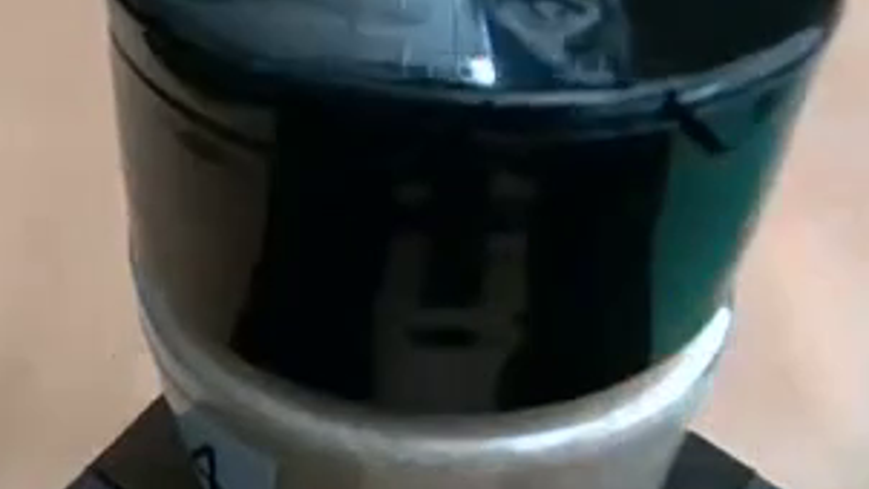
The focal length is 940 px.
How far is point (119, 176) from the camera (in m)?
0.211
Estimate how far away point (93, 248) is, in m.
0.197
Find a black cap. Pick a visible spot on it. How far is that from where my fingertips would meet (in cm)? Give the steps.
Where the fingertips would meet: at (397, 391), depth ≈ 10.9 cm
Black cap: at (476, 1), depth ≈ 5.2 cm
Ahead = object depth - fingertip depth = 5.2 - 10.9 = -5.7 cm
Right of the fingertips ≈ -0.1 cm
Down from the fingertips ≈ -3.1 cm
Straight-line distance = √(ahead² + right² + down²) = √((-5.7)² + (-0.1)² + (-3.1)²) = 6.5 cm
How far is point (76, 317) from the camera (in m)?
0.185
